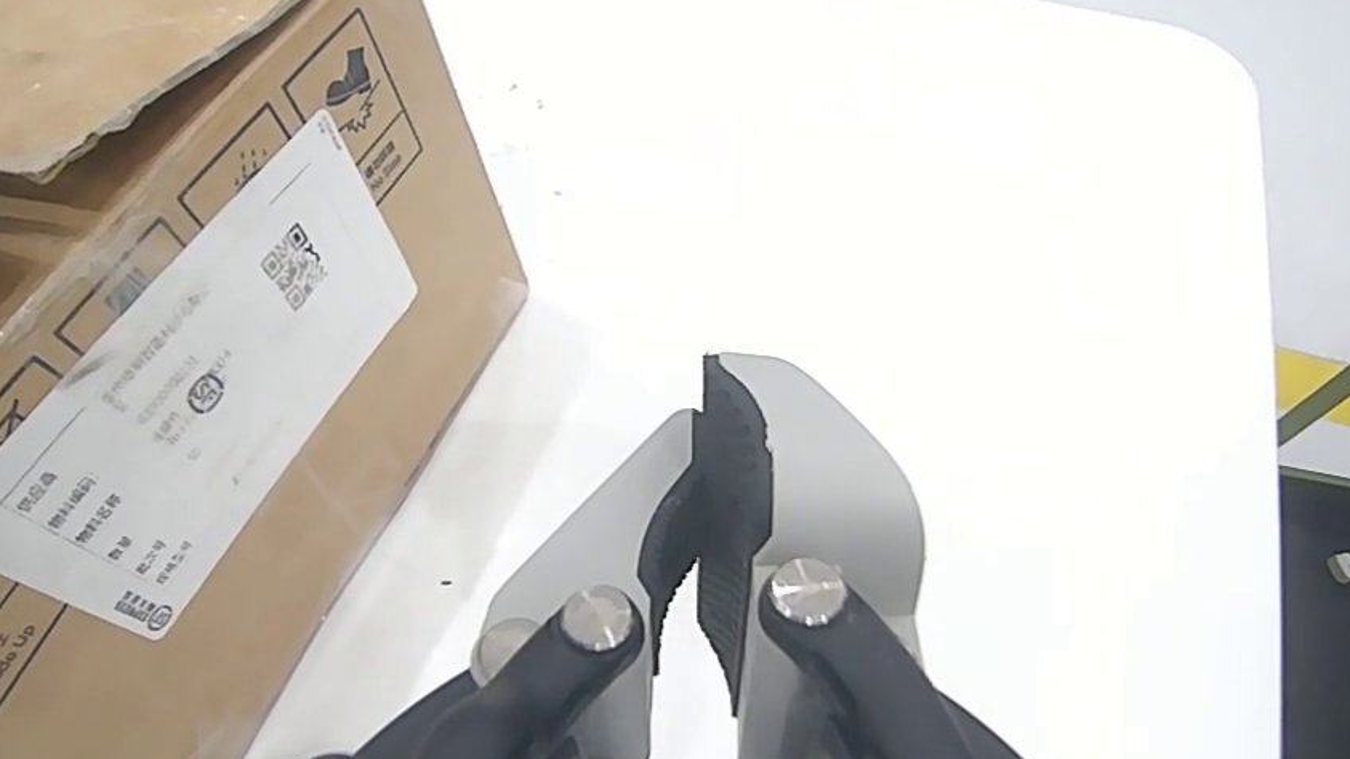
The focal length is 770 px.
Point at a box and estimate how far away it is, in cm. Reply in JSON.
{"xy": [40, 276], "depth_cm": 14.7}
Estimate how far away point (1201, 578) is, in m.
0.268
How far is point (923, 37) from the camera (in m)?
0.407
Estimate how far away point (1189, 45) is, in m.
0.399
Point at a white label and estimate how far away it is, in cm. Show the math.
Pixel: (181, 372)
Opposite edges: (38, 590), (372, 201)
Size in pixels = √((372 - 38)² + (590 - 201)²) = 513 px
Real size ≈ 12.5 cm
Distance = focal length · real size / size in pixels = 770 · 12.5 / 513 = 18.8 cm
